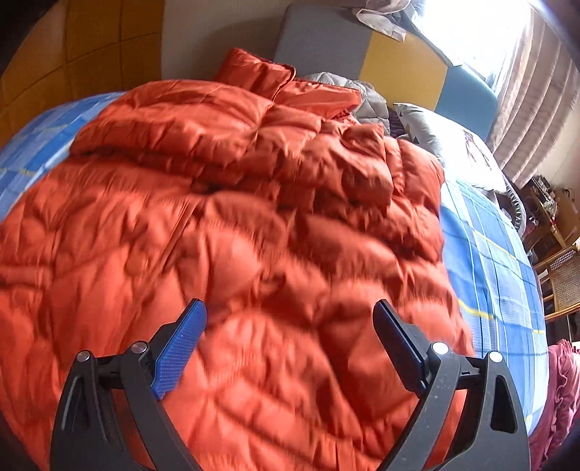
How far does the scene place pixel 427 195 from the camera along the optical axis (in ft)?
0.65

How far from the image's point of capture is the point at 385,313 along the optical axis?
9.2 cm

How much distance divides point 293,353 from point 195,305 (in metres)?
0.06

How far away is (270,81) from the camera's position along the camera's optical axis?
0.25 meters

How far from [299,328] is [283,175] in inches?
4.32

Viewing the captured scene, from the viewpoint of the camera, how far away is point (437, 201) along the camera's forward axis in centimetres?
20.2

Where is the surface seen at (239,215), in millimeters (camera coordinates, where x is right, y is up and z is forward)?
(-35, 19, 153)

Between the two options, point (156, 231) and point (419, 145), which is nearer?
point (156, 231)

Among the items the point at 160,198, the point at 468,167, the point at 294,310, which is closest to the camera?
the point at 294,310

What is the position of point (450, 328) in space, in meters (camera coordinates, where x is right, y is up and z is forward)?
(0.108, -0.058, 0.115)

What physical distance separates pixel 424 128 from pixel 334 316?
71.1 centimetres

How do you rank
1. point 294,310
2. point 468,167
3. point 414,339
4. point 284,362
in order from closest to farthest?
point 414,339, point 284,362, point 294,310, point 468,167

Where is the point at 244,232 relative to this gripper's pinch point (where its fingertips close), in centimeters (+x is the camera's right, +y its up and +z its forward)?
(-3.2, 4.3, 2.1)

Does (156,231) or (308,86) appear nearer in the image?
(156,231)

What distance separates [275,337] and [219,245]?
6.6cm

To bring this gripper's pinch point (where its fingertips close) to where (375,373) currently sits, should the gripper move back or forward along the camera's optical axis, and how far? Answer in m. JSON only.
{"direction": "back", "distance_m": 0.029}

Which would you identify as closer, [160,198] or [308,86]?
[160,198]

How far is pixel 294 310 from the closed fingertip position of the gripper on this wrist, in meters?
0.005

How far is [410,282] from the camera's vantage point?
0.14 m

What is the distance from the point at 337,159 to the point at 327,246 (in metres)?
0.07

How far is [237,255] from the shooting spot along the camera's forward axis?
13.7cm

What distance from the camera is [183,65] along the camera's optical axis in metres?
1.05

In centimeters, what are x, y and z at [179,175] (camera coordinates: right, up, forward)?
(-9.5, 5.7, 17.1)

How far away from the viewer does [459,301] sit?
18.7 cm

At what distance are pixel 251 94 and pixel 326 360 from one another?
0.28 m

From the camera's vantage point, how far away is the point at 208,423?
0.07 meters

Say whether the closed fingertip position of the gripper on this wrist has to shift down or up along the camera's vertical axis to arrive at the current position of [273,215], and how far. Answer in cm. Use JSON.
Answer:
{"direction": "up", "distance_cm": 5.6}
